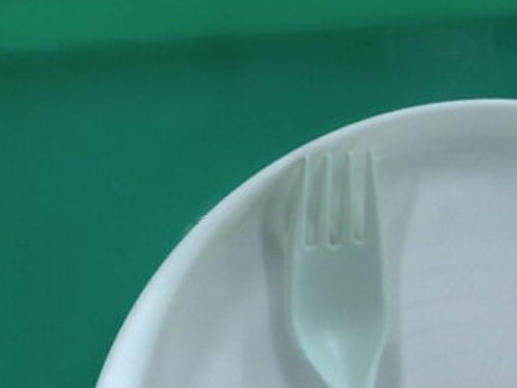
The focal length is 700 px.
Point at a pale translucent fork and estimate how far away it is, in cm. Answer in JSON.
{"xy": [338, 311], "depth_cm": 17.1}
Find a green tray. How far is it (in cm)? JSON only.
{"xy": [35, 96], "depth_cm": 17.7}
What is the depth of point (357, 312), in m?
0.171
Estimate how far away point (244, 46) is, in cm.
17.8
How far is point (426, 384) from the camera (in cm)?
17.4
